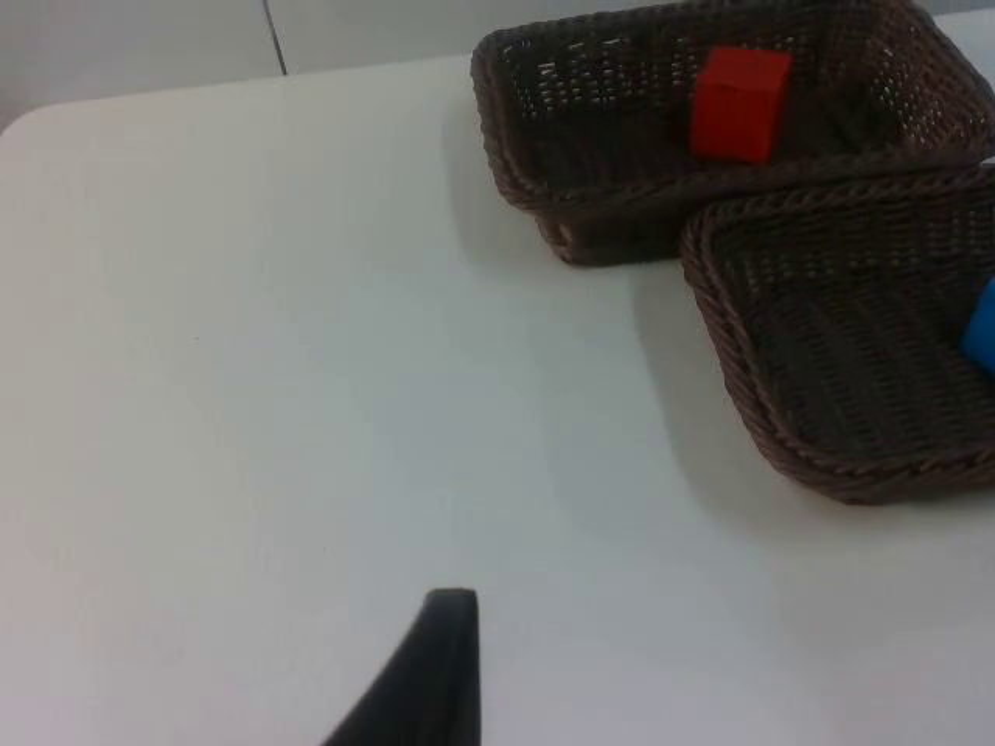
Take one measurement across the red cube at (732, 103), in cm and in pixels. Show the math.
Real size ≈ 5.0 cm
Endpoints: (694, 99), (780, 109)
Size in pixels = √((780 - 694)² + (109 - 99)²) = 87 px
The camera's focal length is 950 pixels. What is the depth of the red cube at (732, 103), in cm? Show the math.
Depth = focal length · real size / size in pixels = 950 · 5.0 / 87 = 54.6 cm
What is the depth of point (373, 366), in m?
0.531
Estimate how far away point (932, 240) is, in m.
0.521
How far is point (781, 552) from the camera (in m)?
0.440
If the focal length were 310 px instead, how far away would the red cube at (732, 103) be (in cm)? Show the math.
Depth = focal length · real size / size in pixels = 310 · 5.0 / 87 = 17.8 cm
